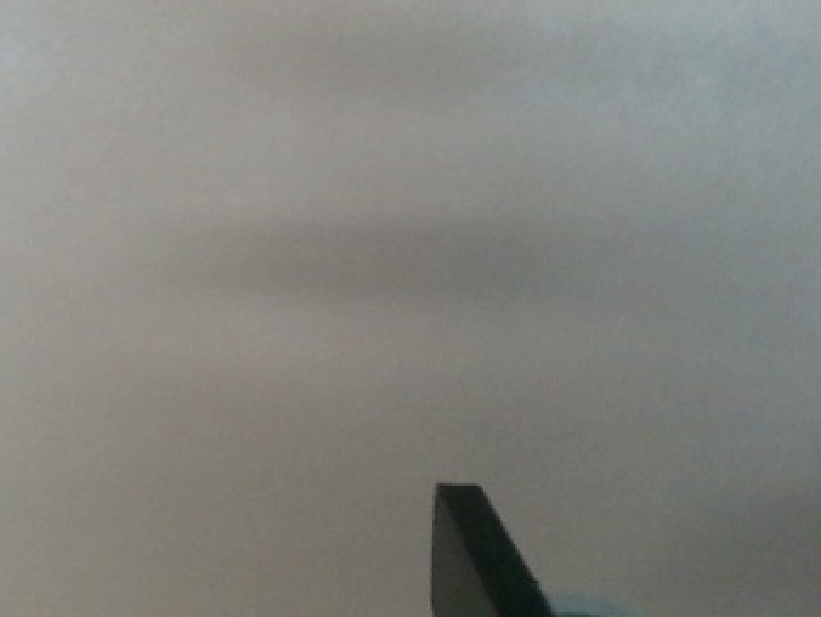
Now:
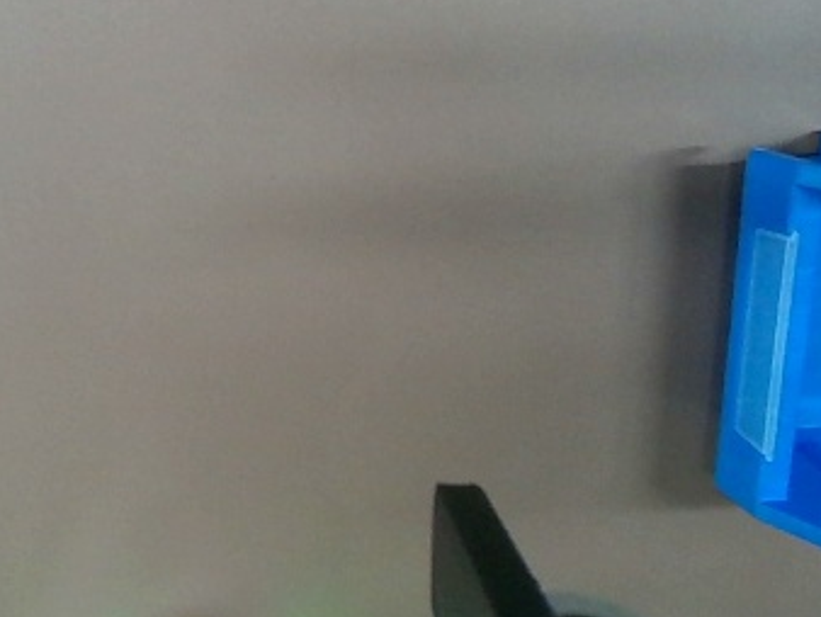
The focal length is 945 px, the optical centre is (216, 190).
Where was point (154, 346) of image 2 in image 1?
out of view
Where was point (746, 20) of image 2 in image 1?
[754, 583]
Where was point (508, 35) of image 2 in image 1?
hidden
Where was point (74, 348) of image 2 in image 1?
out of view
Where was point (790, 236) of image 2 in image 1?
out of view
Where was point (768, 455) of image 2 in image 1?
out of view
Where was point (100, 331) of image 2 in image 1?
out of view
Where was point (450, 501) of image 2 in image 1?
on the gripper
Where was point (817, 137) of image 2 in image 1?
out of view
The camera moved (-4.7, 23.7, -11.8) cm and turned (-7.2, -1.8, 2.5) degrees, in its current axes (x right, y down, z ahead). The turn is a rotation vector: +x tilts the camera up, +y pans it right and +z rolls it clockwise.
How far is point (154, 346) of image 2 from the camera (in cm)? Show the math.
Same point in image 1: out of view, so can't triangulate
Estimated depth: about 66.0 cm
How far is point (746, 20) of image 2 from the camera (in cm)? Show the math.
Same point in image 1: (754, 583)
Lens distortion: small
With the camera's turn undone = (754, 583) rotated by (7.2, 1.8, -2.5) degrees = (784, 432)
Disparity in y = 432 - 20 = 412 px
Pixels from centre = 432 - 190 = 242 px
Depth = (focal length * move down - pixels from centre * move ahead) / disparity = (945 * 23.7 - 242 * (-11.8)) / 412 = (22396.5 - (-2855.6)) / 412 = 25252.1 / 412 = 61.3 cm
